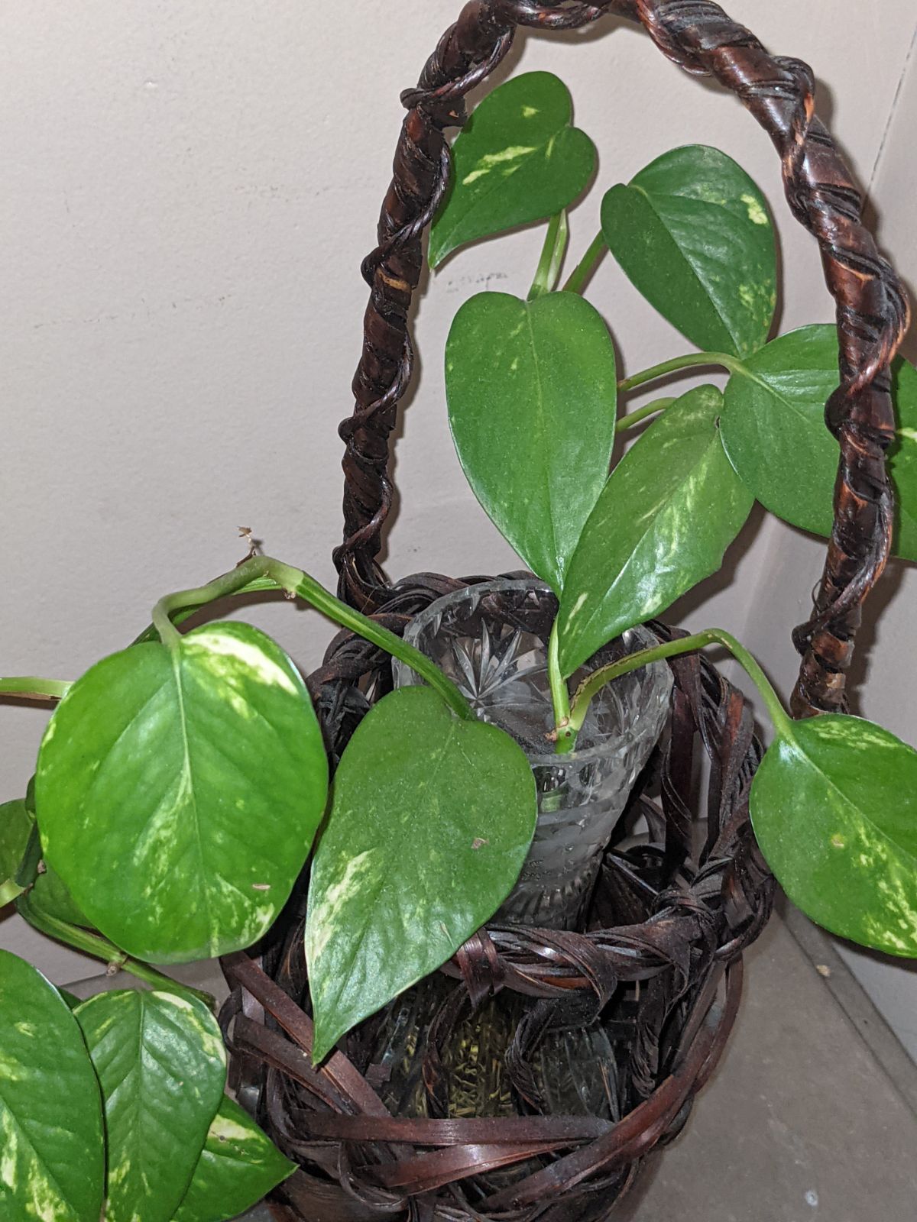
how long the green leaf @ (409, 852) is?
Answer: 0.098 m
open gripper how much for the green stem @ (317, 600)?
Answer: 0.006 m
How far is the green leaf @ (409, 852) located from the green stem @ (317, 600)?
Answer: 0.071 m
